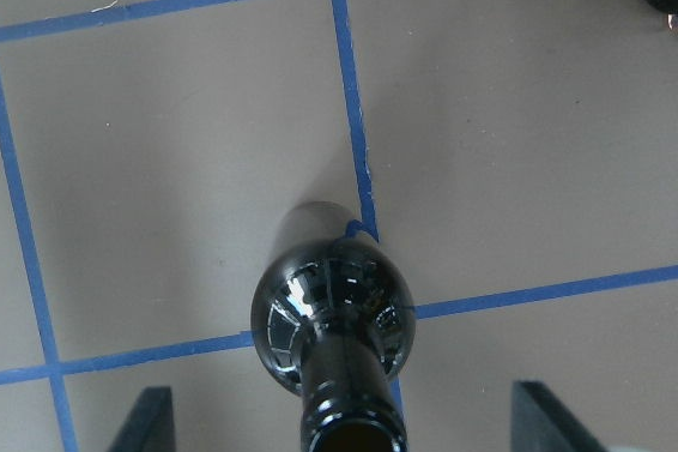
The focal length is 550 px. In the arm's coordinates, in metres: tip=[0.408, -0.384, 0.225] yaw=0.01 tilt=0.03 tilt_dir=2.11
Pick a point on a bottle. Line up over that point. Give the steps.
Bottle: at (333, 317)
Where the gripper would land: (339, 395)
Error right in the picture ~ 0.001 m
Error up in the picture ~ 0.007 m
Picture right, in the arm's axes = (cos(yaw), sin(yaw)) = (cos(0.01), sin(0.01)) = (1.000, 0.010)
Picture up, in the arm's axes = (-sin(yaw), cos(yaw)) = (-0.010, 1.000)
Move = error right * picture right + error up * picture up = 0.001 * (1.000, 0.010) + 0.007 * (-0.010, 1.000) = (0.001, 0.007) m
Target = tip + move = (0.408, -0.384) + (0.001, 0.007) = (0.409, -0.377) m
Distance to move = sqrt(0.001**2 + 0.007**2) = 0.007 m
Lined up before the move (within 0.02 m)? 0.007 < 0.02, so yes
